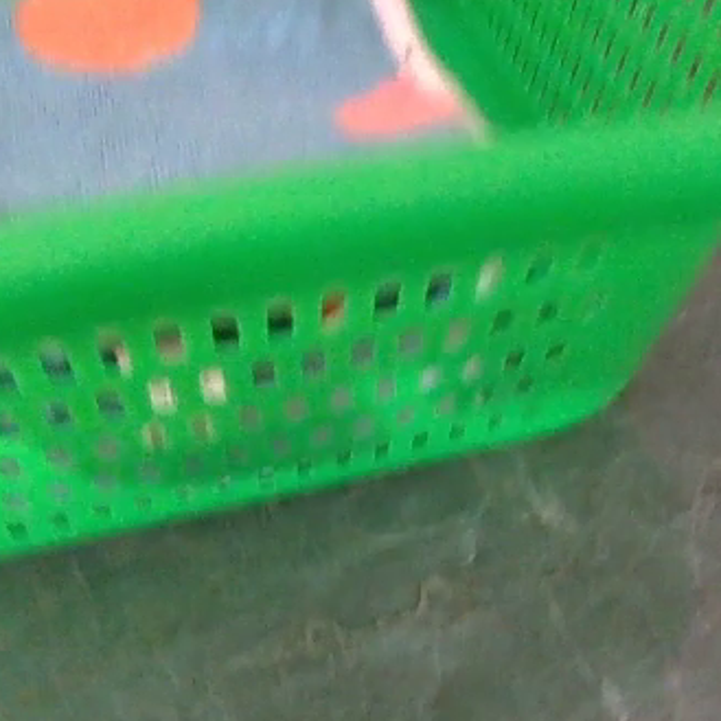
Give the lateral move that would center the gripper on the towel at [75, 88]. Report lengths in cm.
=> Left: 7.0 centimetres.
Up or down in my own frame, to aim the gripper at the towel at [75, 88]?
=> Up.
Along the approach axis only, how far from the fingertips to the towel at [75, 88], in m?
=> 0.128 metres.
